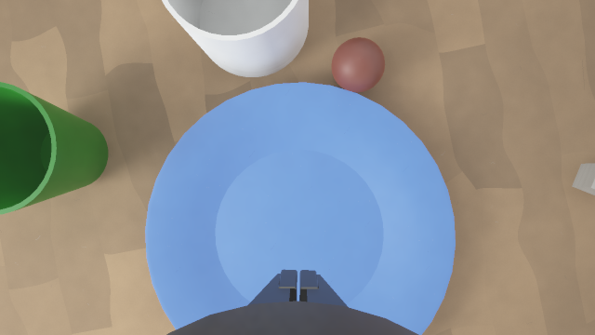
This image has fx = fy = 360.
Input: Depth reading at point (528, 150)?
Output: About 288 mm
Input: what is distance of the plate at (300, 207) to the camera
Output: About 290 mm
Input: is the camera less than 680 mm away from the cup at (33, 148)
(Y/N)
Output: Y
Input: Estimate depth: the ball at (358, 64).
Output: About 253 mm
